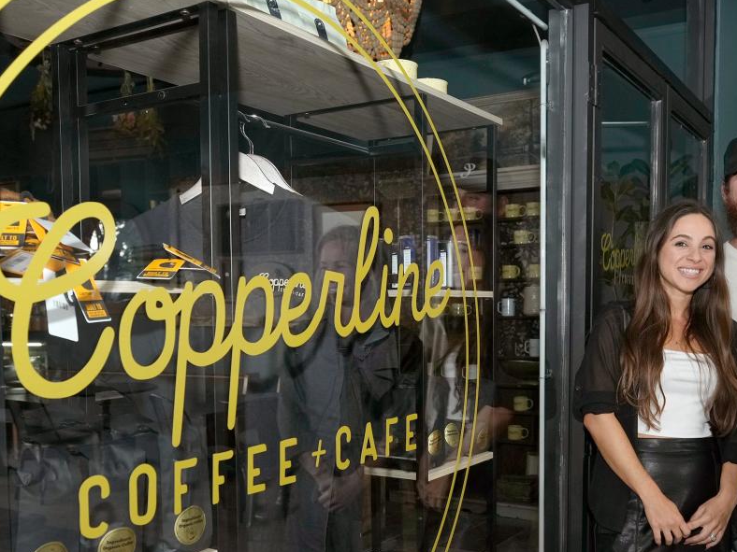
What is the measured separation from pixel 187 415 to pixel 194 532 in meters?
0.18

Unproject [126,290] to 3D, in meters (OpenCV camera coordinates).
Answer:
(-0.32, 0.02, 1.07)

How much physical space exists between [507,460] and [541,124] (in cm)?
94

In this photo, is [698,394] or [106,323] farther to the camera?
[698,394]

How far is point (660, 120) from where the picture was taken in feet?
9.60

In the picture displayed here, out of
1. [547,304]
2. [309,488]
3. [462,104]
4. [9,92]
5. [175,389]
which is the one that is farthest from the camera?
[547,304]

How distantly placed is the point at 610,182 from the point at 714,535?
1131mm

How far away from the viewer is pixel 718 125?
12.5ft

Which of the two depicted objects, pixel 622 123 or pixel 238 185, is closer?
pixel 238 185

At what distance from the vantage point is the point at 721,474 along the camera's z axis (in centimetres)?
194

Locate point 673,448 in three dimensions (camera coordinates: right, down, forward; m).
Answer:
(0.76, 0.43, 1.87)

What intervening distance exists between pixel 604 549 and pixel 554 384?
481mm

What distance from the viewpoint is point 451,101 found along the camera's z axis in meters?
1.81

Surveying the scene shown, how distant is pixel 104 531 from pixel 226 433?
22 centimetres

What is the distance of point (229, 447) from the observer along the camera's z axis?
122cm

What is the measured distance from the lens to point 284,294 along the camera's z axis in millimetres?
1323

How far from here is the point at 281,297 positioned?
132 cm

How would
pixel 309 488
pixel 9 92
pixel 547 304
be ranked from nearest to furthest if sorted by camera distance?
1. pixel 9 92
2. pixel 309 488
3. pixel 547 304

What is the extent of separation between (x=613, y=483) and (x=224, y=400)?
3.67 ft

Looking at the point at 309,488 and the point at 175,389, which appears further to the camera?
the point at 309,488

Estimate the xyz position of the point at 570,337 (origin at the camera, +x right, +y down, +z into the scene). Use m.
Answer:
(0.58, 0.18, 2.19)

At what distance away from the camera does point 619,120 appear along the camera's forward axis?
255cm

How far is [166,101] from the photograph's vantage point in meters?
1.17
